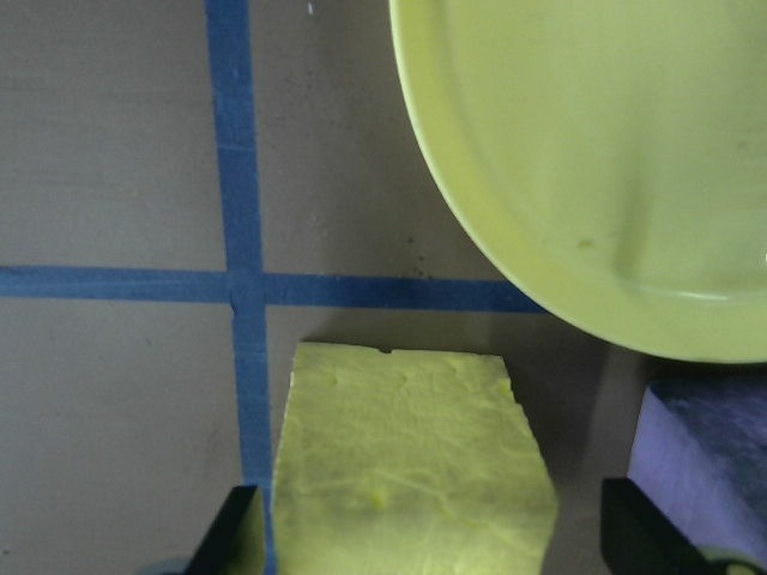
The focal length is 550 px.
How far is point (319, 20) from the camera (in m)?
0.130
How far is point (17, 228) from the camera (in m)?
0.149
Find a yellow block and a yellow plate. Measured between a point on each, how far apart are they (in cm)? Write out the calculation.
Yellow block: pixel (408, 468), depth ~ 12.0 cm
Yellow plate: pixel (599, 156), depth ~ 14.0 cm
Difference in the image plane ~ 8.8 cm
Depth difference = 14.0 - 12.0 = 2.0 cm
Distance = sqrt(difference in the image plane**2 + depth difference**2) = sqrt(8.8**2 + 2.0**2) = 9.0 cm
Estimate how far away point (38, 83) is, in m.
0.134
